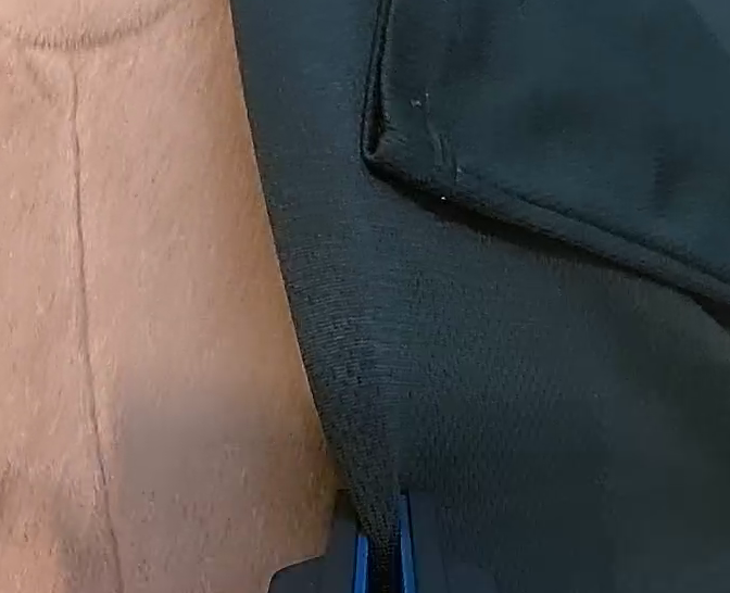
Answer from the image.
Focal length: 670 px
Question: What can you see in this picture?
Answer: I see a dark piece of fabric, partly folded over, lying on a light brown surface, with my gripper's blue-lined jaws at the bottom edge.

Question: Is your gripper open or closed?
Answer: Closed on the fabric

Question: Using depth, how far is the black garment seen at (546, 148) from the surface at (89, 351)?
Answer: About 12.0 centimetres.

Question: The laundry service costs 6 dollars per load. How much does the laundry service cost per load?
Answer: It costs 6 dollars per load.

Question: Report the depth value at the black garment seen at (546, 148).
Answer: About 16.6 centimetres.

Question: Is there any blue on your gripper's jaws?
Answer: Yes, there is.

